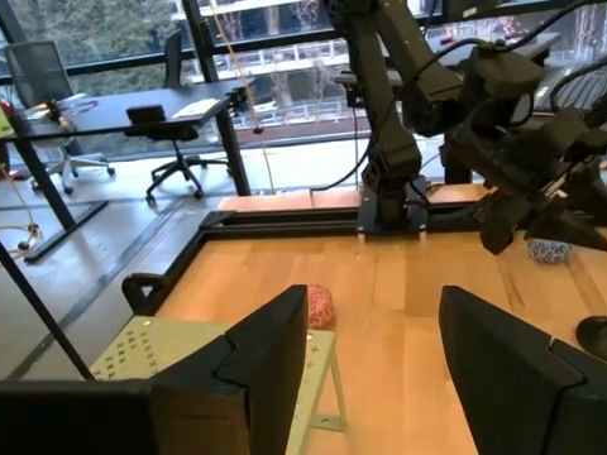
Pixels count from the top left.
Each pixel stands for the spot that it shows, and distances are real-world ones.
dist the point at (171,71) to the point at (577,282) = 3.27 meters.
more distant of the point at (37,178) / the point at (25,128) = The point at (37,178).
the point at (25,128) to the point at (13,302) straight line = 0.94 meters.
the point at (186,138) to the point at (114,108) dist = 0.56 meters.
